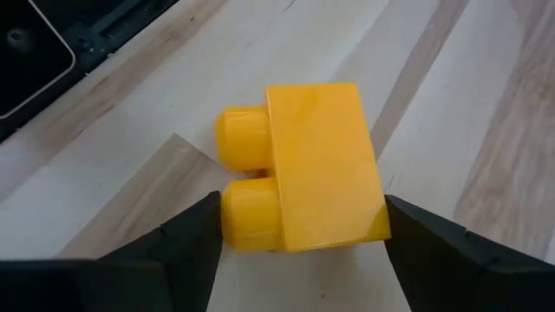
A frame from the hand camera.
### From this vantage point, how far off is the yellow two-stud brick located at (321,165)? I need it in cm. Round it. Leave out the unit.
10

### Roughly how far is pixel (396,20) from the yellow two-stud brick located at (321,165) in the actual scene? I need it in cm. Round it. Leave out the unit.
14

### Pixel (34,141) from pixel (110,226), distance? I need it in cm. Round it. Leave out the unit.
5

### Work out how far pixel (48,165) is from pixel (218,85). I need it in cm. Round it. Leave out the unit.
8

### Which is nearer to the camera, would you say: pixel (199,235) or pixel (34,141)?
pixel (199,235)

### How much distance separates the camera from pixel (55,233)? I need it in cm. Round it. Leave out the unit.
11

### Give the 3D distance separating pixel (199,235) and pixel (55,233). I need it in cm. Round it. Leave out the unit.
8

### Between pixel (396,20) and pixel (110,226), what's closest to the camera?
pixel (110,226)

